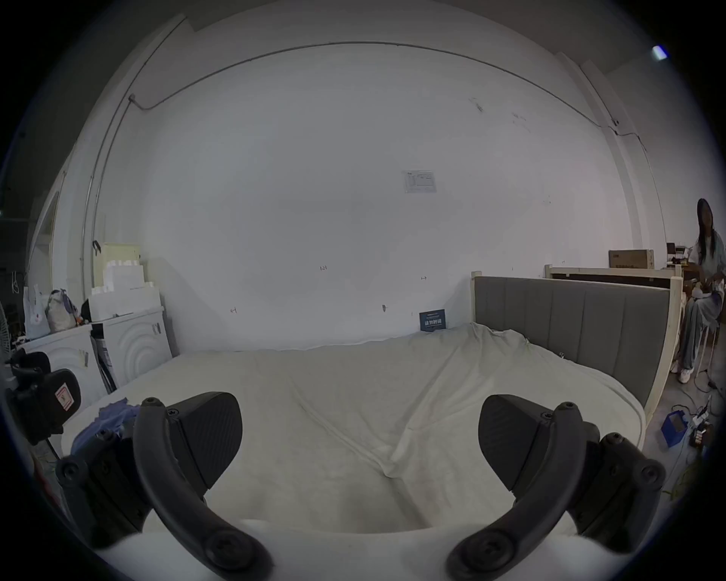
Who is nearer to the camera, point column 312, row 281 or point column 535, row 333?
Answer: Point column 535, row 333.
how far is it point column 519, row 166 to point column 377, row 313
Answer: Approximately 1.71 metres.
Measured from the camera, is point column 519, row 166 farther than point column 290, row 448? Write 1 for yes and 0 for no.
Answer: 1
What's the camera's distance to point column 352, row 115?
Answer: Approximately 1.22 metres.
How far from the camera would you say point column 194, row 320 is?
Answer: Approximately 1.24 metres.
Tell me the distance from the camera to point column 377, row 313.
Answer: Approximately 1.32 metres.
